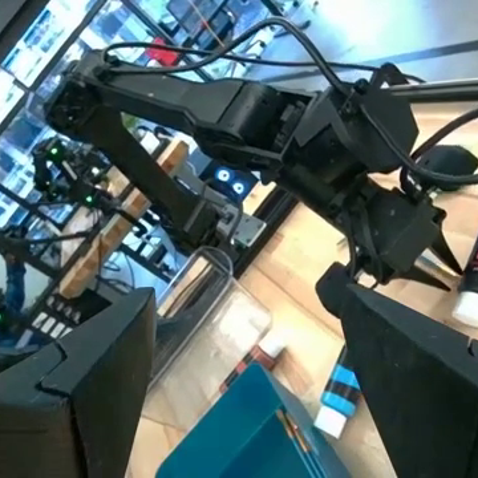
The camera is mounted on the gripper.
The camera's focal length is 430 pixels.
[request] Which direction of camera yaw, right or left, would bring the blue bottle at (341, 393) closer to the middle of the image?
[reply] right
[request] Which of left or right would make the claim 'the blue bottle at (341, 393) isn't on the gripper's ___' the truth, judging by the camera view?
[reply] left
